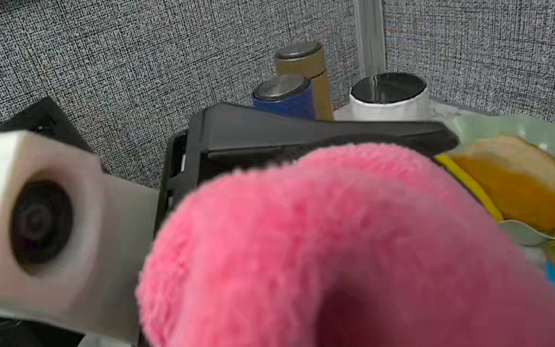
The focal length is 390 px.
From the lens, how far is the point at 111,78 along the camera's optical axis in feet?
1.961

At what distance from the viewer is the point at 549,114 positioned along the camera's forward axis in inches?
25.77

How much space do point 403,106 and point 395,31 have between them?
597 millimetres

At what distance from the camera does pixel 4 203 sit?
0.242 feet

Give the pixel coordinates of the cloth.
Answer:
(384,300)

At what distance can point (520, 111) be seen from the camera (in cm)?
69.1

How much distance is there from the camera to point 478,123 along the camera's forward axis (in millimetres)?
574

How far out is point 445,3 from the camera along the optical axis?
0.719 metres

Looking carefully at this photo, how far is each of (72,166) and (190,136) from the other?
58mm

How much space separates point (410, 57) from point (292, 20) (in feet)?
0.909

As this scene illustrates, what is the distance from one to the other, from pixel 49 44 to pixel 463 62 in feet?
2.352

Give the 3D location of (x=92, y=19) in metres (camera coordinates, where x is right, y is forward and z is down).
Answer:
(-0.290, 0.551, -0.225)

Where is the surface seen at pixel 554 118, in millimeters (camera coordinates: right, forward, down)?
(428, 648, -85)

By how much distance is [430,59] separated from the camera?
2.629 ft

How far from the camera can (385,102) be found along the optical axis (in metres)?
0.322
